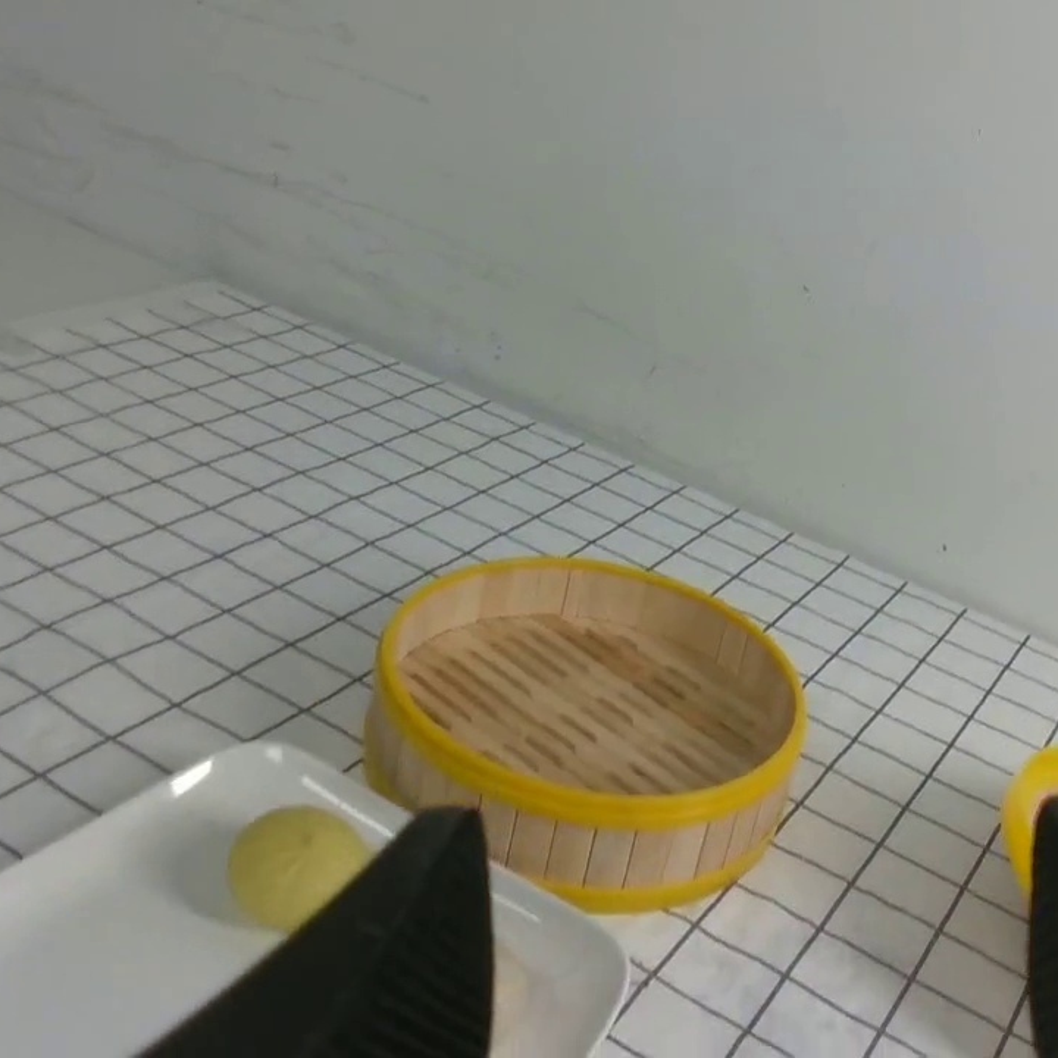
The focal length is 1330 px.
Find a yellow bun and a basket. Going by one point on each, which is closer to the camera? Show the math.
Yellow bun: pixel (296, 861), depth ≈ 55.4 cm
Basket: pixel (589, 707), depth ≈ 71.8 cm
Depths: 55.4 < 71.8
Answer: yellow bun
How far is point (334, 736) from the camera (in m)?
0.69
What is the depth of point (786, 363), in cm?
98.4
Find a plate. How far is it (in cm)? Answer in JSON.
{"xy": [53, 967], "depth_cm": 52.5}
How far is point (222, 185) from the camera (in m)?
1.21
